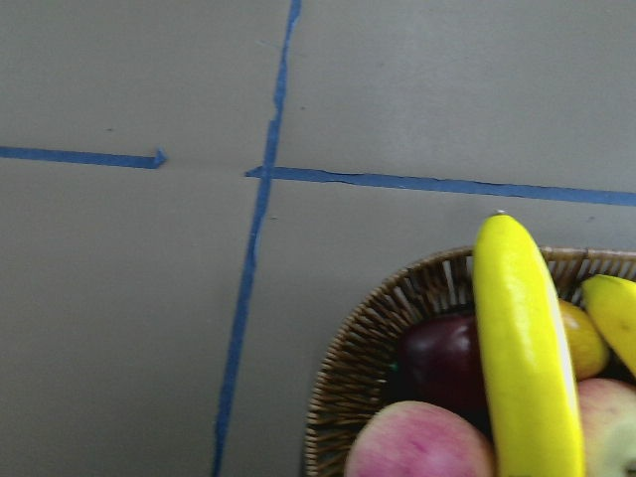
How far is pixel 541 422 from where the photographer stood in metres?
0.205

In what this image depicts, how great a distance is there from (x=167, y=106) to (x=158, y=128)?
21 mm

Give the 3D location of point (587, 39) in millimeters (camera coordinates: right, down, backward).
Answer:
(213, -157, -363)

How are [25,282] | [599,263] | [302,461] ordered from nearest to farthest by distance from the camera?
1. [599,263]
2. [302,461]
3. [25,282]

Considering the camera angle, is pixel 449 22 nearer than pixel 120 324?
No

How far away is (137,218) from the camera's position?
1.203ft

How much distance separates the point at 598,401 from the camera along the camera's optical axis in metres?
0.233

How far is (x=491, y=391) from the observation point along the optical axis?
0.222 metres

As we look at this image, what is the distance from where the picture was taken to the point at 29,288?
36.2 cm

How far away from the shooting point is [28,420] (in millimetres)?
338

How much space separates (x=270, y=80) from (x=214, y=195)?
0.108 meters

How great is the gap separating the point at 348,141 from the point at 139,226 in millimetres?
179

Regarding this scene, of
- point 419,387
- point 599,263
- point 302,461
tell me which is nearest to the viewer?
point 419,387

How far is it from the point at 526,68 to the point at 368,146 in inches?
5.50

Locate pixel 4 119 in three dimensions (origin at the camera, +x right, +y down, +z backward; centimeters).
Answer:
(-27.7, -10.3, -40.2)

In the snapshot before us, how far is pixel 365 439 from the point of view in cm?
24.3

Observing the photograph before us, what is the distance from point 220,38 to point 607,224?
1.122 ft

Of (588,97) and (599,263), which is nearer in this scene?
(599,263)

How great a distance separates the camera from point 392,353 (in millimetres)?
298

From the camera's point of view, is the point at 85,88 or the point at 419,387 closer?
the point at 419,387

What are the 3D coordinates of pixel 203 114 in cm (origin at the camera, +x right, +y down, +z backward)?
(-9.7, -10.2, -38.3)

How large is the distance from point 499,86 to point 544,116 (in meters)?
0.041

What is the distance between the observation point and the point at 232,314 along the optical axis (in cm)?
34.1
